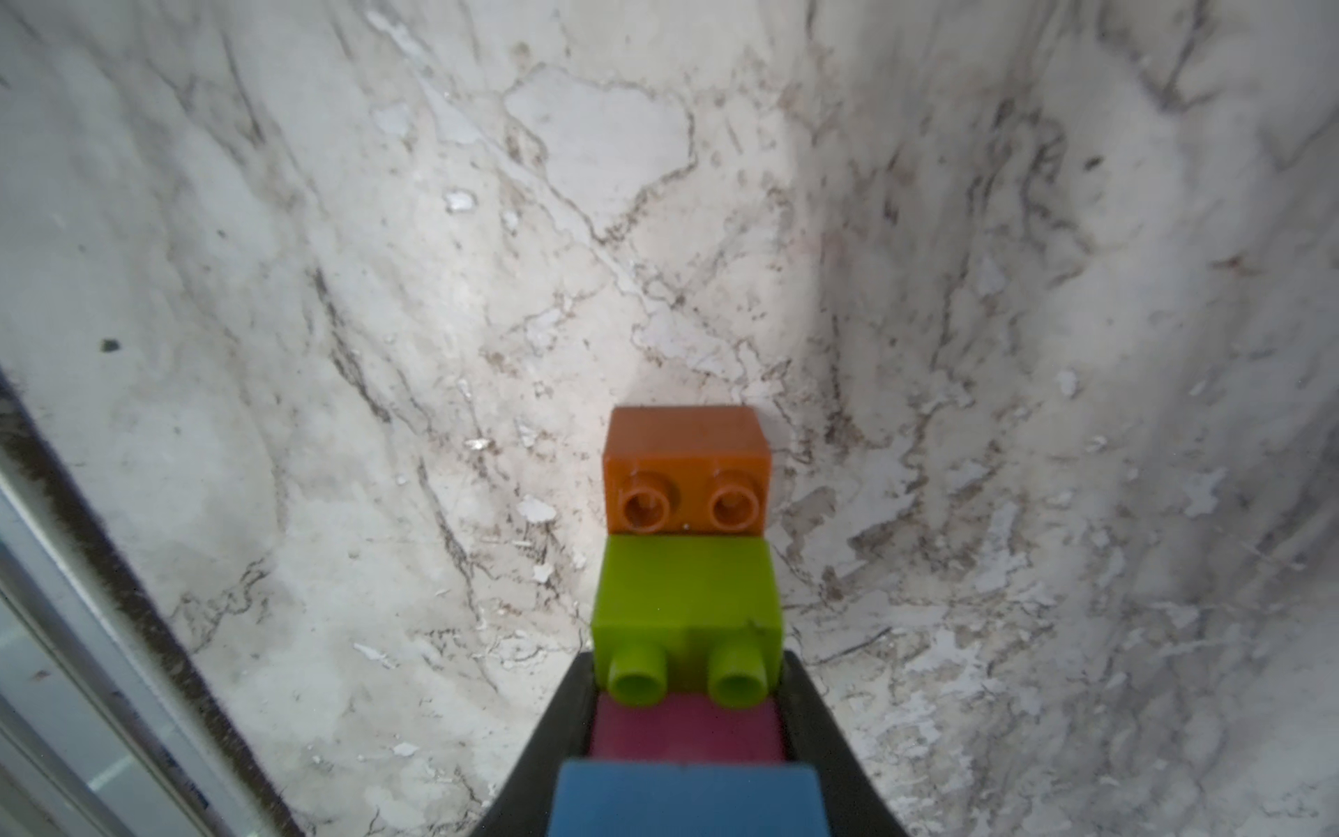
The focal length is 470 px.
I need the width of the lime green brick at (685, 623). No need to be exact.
From the image, the width of the lime green brick at (685, 623) is estimated at 1in.
